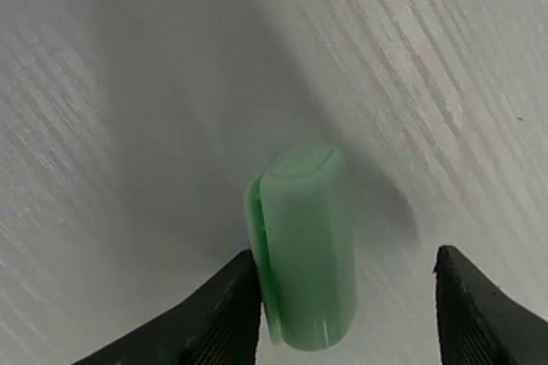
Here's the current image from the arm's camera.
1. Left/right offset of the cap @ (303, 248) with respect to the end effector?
left by 0.8 cm
